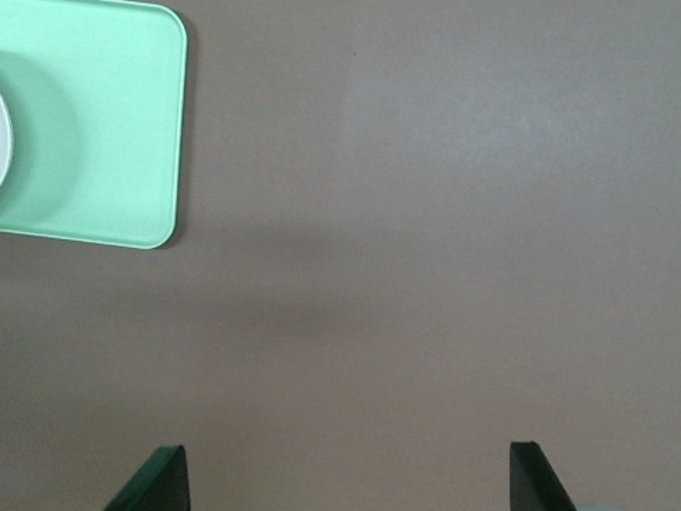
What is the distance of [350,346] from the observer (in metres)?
0.645

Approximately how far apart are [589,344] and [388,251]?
260mm

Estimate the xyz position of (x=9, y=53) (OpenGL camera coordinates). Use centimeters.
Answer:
(-36.2, 22.2, -62.6)

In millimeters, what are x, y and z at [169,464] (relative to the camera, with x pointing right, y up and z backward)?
(-43, -53, -141)

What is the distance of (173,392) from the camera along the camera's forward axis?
675 mm

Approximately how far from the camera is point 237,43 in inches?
23.67

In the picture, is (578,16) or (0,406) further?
(0,406)

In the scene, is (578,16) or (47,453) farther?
(47,453)

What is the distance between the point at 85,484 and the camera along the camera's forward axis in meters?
0.707

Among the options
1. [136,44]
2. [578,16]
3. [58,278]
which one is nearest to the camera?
[578,16]

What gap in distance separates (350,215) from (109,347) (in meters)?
0.328

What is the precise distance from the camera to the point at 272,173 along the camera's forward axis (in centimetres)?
62.1

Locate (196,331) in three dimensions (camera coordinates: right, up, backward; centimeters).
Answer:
(-16.8, -9.0, -66.0)

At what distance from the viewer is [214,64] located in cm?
60.7

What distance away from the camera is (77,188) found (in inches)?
25.32

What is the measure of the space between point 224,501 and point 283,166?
16.56 inches

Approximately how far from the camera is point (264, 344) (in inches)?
25.77

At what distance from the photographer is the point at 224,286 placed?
2.125 ft

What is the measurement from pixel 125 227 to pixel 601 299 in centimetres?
55.2

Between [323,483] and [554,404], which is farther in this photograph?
[323,483]

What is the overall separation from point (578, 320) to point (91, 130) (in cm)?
59.3

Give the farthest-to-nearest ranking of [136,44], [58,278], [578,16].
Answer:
[58,278]
[136,44]
[578,16]

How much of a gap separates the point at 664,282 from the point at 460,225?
24.4 centimetres
